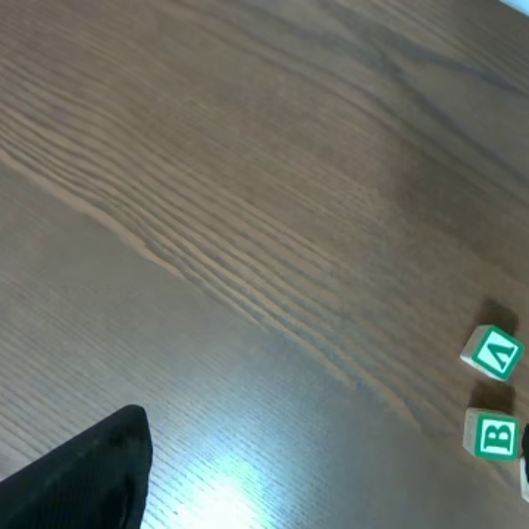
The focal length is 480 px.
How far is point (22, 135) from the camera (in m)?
0.401
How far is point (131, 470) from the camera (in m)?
0.088
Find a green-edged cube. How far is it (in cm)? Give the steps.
Position in the image: (492, 351)
Edge pixels: (469, 338), (515, 365)
Size in pixels = sqrt((515 - 469)^2 + (365 - 338)^2) = 53 px
True size: about 3.7 cm
Depth = focal length * true size / size in pixels = 480 * 3.7 / 53 = 33.5 cm
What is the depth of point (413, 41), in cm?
41.4
